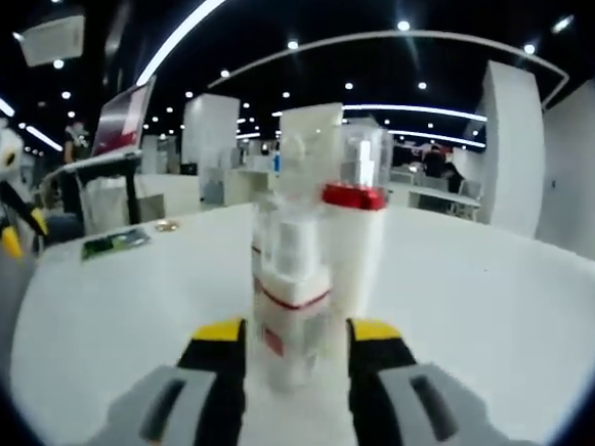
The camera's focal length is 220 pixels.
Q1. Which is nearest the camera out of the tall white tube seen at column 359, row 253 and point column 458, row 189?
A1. the tall white tube seen at column 359, row 253

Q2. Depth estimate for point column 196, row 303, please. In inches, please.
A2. 7.7 inches

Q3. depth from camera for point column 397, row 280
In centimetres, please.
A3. 26.0 centimetres

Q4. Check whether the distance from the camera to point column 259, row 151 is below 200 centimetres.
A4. nope

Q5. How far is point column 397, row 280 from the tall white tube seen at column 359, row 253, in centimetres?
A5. 18.4 centimetres

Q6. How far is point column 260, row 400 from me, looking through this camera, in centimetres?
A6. 10.2 centimetres

